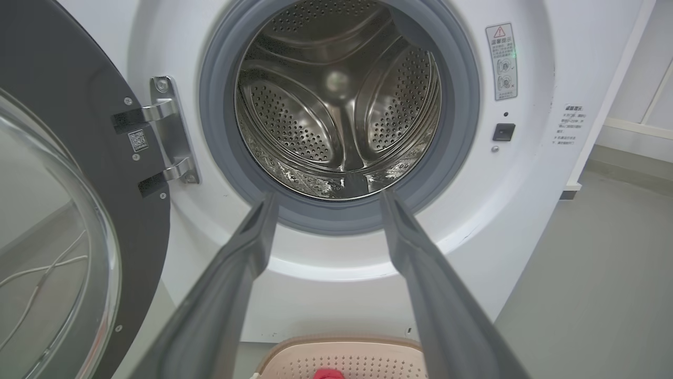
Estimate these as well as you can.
Which has the larger depth value, the spot at pixel [256, 165] or the spot at pixel [159, 32]? Answer: Of the spot at pixel [256, 165] and the spot at pixel [159, 32], the more remote from the camera is the spot at pixel [256, 165].
Compare the depth of the spot at pixel [533, 226] and the spot at pixel [371, 330]. Which is farther? Answer: Given the spot at pixel [533, 226] and the spot at pixel [371, 330], the farther one from the lens is the spot at pixel [371, 330].
Q: distance between the spot at pixel [159, 32] and the spot at pixel [156, 175]? Roughly is fine. Answer: The real-world distance between the spot at pixel [159, 32] and the spot at pixel [156, 175] is approximately 6 inches.
